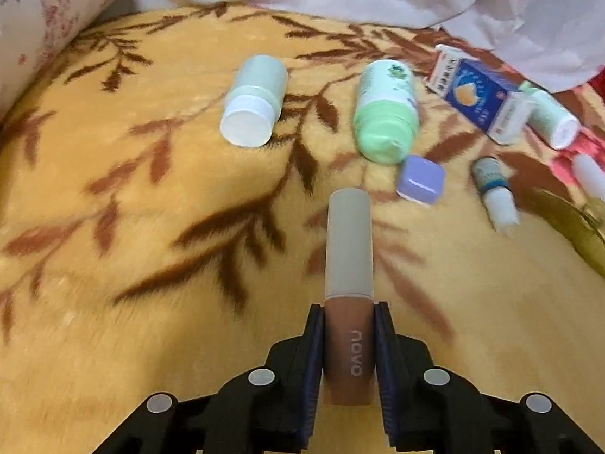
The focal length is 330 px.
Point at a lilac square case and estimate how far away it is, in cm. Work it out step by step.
Position in the image: (420, 179)
Opposite edges: (415, 202), (426, 158)
Span in the image = sqrt((426 - 415)^2 + (202 - 158)^2) = 45 px
True span ≈ 3.3 cm
Depth = focal length * true span / span in the image = 330 * 3.3 / 45 = 24.2 cm
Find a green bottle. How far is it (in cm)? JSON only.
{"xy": [384, 113], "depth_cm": 21.9}
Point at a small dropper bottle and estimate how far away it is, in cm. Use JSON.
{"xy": [496, 197], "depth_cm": 23.2}
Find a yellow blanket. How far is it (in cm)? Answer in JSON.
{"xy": [130, 262], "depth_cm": 15.1}
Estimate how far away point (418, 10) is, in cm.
43.0
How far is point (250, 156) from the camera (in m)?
0.21
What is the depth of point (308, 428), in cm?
7.0
